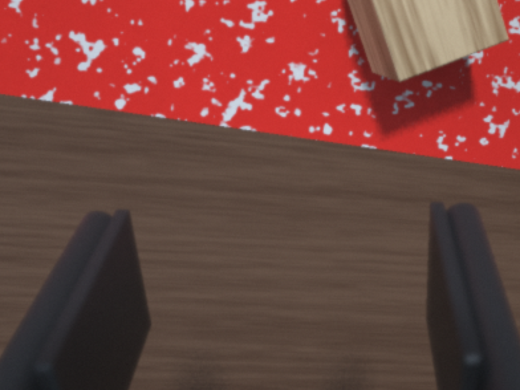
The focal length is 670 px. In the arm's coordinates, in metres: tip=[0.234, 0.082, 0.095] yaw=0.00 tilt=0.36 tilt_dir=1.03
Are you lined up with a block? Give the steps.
Block: pixel (425, 4)
Spot straight below the gripper: (244, 122)
Error right in the image ≈ 0.053 m
Error up in the image ≈ 0.038 m
Image right, in the arm's axes = (cos(yaw), sin(yaw)) = (cos(0.00), sin(0.00)) = (1.000, 0.000)
Image up, in the arm's axes = (-sin(yaw), cos(yaw)) = (0.000, 1.000)
Move = error right · image right + error up · image up = 0.053 · (1.000, 0.000) + 0.038 · (0.000, 1.000) = (0.053, 0.038) m
New position = tip + move = (0.234, 0.082) + (0.053, 0.038) = (0.287, 0.120) m
Length of the move = √(0.053² + 0.038²) = 0.065 m
Lined up (within 0.02 m)? 0.065 ≥ 0.02, so no
